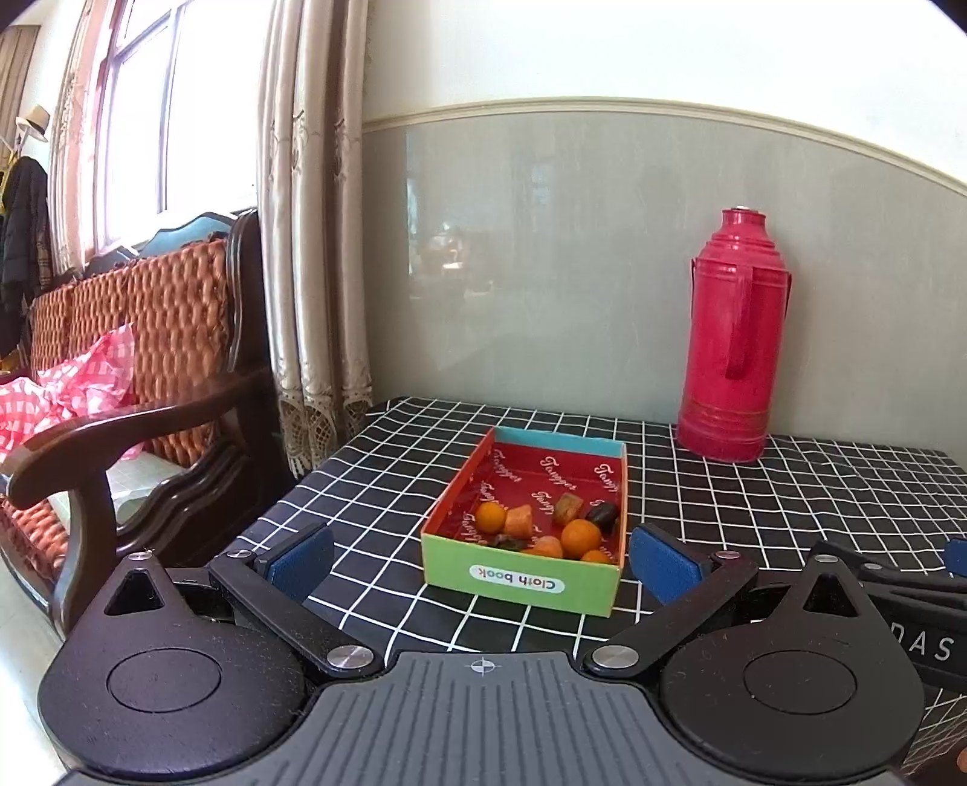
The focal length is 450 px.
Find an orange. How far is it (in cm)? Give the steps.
Pixel: (579, 535)
Edge pixels: (563, 547), (597, 527)
Span in pixels = √((597 − 563)² + (547 − 527)²) = 39 px
Real span ≈ 3.6 cm
Depth = focal length × real span ÷ span in pixels = 450 × 3.6 ÷ 39 = 41.5 cm
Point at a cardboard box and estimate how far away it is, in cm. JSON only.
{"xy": [515, 468], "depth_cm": 56.3}
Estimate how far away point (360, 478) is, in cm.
54.5
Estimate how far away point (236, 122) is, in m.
0.872
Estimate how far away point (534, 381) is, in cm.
78.5
